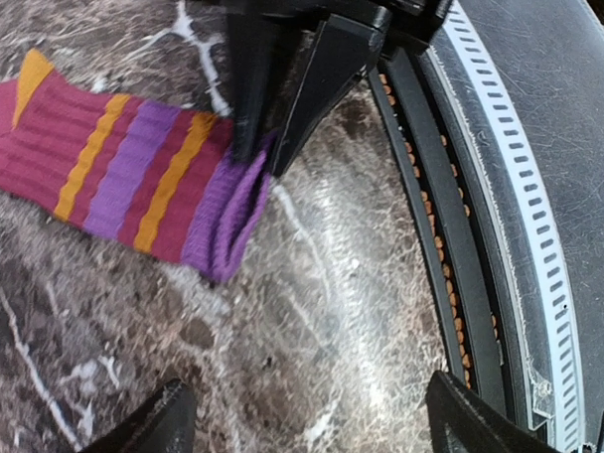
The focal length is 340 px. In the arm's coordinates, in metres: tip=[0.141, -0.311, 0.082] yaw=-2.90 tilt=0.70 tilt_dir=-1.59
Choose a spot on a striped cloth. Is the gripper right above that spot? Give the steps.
Striped cloth: at (135, 170)
Spot straight below the gripper: (282, 360)
Error right in the image ≈ -0.076 m
Error up in the image ≈ 0.093 m
Image right, in the arm's axes = (cos(yaw), sin(yaw)) = (cos(-2.90), sin(-2.90)) = (-0.971, -0.239)
Image up, in the arm's axes = (-sin(yaw), cos(yaw)) = (0.239, -0.971)
Move = error right × image right + error up × image up = -0.076 × (-0.971, -0.239) + 0.093 × (0.239, -0.971) = (0.096, -0.072) m
Goal = tip + move = (0.141, -0.311) + (0.096, -0.072) = (0.237, -0.383) m
Length of the move = √(0.096² + (-0.072)²) = 0.120 m
Lined up (within 0.02 m)? 0.120 ≥ 0.02, so no
